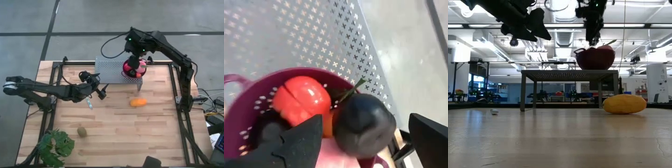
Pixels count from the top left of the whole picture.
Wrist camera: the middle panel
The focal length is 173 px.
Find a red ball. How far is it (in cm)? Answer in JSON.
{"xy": [300, 100], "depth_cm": 15.6}
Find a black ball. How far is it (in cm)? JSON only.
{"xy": [362, 126], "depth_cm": 13.5}
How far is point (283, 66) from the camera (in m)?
0.227
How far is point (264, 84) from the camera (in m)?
0.161
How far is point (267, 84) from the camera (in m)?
0.162
